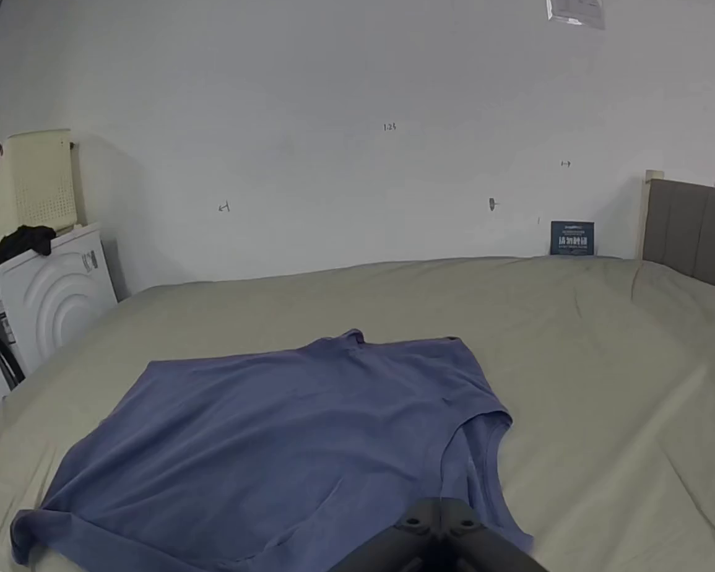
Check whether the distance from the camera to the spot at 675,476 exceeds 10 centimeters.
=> yes
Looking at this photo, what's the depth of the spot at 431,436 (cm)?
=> around 36.6 centimeters
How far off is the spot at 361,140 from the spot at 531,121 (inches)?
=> around 22.8 inches
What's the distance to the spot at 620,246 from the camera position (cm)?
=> around 108.9 centimeters
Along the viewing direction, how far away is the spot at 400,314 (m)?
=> around 0.732 meters
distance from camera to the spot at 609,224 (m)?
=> around 1.078 meters
